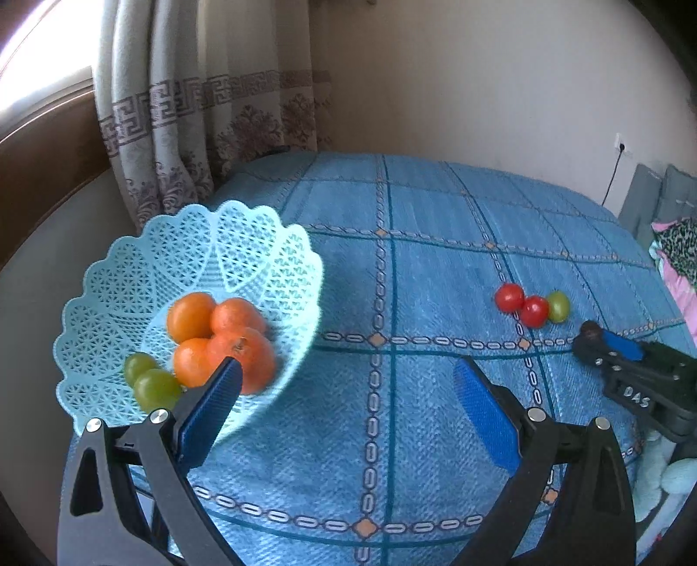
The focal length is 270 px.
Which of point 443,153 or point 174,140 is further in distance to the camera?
point 443,153

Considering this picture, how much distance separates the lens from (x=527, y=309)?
0.625ft

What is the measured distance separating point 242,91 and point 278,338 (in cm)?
50.3

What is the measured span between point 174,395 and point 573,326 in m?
0.33

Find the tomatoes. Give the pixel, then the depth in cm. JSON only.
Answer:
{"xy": [521, 303], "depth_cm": 19.6}

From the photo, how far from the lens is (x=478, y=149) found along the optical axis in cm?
94.4

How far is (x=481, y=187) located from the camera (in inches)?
15.07

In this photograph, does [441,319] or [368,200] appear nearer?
[441,319]

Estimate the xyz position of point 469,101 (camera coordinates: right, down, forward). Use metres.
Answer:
(0.494, -0.741, 0.809)

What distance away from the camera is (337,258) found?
9.76 inches

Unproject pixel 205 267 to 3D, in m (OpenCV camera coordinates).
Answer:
(-0.129, -0.017, 0.222)

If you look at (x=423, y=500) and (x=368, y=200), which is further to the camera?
(x=368, y=200)

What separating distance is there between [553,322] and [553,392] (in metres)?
0.07

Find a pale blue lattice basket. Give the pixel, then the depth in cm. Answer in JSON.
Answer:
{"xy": [131, 279], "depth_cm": 18.8}

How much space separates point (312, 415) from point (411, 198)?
0.28m

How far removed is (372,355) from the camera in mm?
179

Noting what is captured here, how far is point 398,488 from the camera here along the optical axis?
117 millimetres

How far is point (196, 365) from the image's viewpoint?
133mm

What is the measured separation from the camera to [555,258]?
261 millimetres
